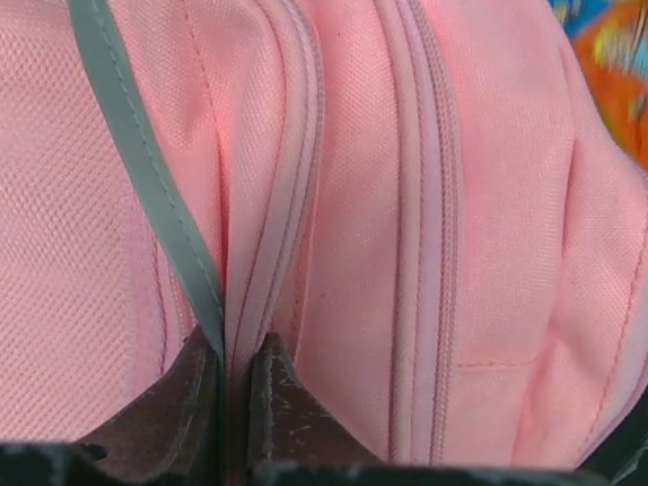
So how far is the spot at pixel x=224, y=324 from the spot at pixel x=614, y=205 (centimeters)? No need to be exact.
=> 10 cm
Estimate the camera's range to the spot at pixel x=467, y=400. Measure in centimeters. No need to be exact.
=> 16 cm
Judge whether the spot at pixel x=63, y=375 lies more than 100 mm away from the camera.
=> yes
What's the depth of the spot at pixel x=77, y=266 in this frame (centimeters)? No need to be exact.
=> 15 cm
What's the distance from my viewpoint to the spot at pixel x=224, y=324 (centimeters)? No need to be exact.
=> 13 cm
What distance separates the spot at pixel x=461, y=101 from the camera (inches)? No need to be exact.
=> 6 in
